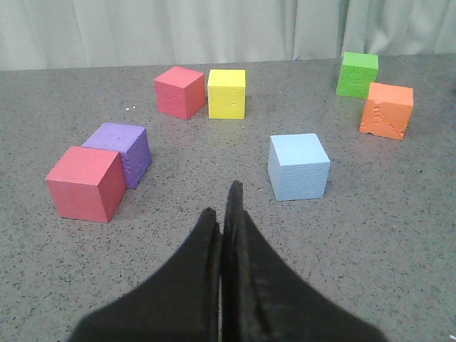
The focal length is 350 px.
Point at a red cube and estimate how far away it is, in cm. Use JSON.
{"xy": [86, 181], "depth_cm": 37.5}
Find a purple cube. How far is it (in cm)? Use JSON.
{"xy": [127, 139], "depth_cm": 43.9}
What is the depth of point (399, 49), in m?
0.796
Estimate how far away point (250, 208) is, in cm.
42.8
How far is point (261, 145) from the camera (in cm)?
52.9
